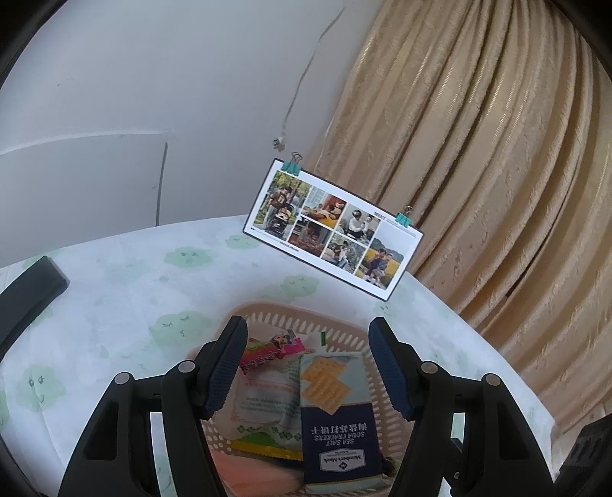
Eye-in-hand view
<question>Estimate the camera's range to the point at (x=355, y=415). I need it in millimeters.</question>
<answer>139</answer>
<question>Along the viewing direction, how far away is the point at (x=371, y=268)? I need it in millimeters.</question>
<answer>401</answer>
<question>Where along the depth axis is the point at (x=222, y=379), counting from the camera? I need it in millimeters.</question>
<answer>76</answer>
